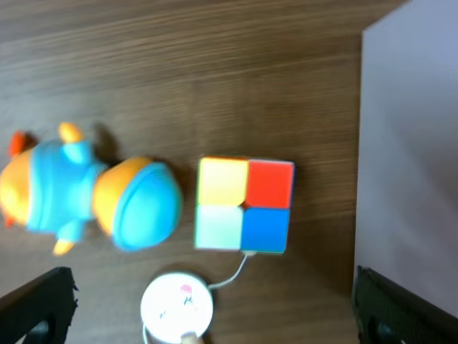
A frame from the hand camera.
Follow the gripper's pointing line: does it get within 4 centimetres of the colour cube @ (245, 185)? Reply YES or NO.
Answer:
YES.
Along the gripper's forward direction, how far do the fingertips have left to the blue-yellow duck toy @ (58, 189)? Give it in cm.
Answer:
7.6
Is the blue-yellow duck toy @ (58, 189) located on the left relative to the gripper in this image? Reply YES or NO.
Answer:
YES.
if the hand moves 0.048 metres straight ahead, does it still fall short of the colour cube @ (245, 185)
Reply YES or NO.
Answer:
YES.
